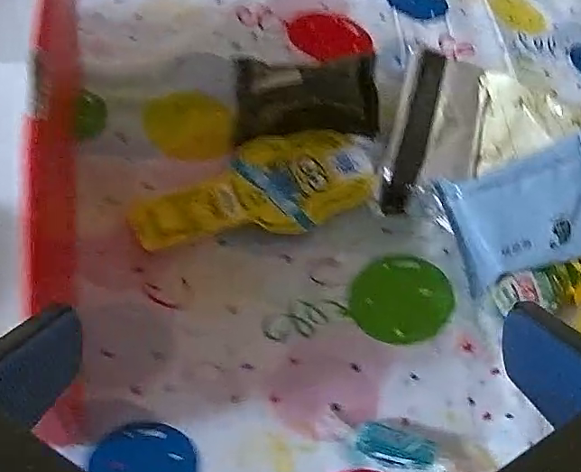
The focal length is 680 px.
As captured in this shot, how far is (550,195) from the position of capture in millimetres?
307

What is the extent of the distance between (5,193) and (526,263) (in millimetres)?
246

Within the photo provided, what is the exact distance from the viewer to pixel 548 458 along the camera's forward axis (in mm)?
70

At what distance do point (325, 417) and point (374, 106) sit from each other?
5.95 inches

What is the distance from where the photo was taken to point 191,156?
326 mm

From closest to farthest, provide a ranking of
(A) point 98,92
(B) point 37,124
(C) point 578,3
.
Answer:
(B) point 37,124
(A) point 98,92
(C) point 578,3

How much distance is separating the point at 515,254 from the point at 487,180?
0.04 m

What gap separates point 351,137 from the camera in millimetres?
337

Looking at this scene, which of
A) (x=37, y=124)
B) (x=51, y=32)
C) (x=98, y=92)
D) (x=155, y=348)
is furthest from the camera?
(x=98, y=92)

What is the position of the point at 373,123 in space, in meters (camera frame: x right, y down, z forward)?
(0.040, -0.055, 0.326)

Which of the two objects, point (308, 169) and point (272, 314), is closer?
point (272, 314)

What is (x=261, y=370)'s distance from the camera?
282mm

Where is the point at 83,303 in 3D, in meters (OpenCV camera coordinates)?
(-0.088, 0.030, 0.281)

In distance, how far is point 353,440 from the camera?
27.3 cm

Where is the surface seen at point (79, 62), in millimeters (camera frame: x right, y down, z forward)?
(-110, -88, 331)

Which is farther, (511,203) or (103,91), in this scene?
(103,91)

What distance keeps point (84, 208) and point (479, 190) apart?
0.18m

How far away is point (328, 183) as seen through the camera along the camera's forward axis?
1.056 ft

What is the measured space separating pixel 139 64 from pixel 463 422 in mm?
243

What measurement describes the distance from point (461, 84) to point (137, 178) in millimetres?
180

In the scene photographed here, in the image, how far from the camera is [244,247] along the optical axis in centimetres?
30.8

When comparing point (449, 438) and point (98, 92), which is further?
point (98, 92)

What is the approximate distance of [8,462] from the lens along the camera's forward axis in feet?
0.23
